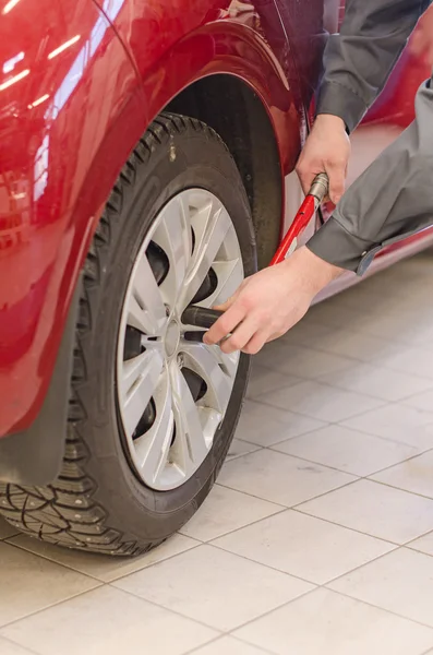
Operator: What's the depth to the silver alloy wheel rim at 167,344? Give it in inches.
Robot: 86.9 in
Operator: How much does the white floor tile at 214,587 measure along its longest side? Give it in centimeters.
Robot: 27.6 cm
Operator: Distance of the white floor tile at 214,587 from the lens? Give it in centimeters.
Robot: 216.8 cm
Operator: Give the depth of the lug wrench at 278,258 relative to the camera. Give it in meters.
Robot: 2.220 m
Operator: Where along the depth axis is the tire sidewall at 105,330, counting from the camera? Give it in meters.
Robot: 2.007 m
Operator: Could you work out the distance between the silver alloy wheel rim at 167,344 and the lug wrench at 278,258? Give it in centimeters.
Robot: 20.4 cm
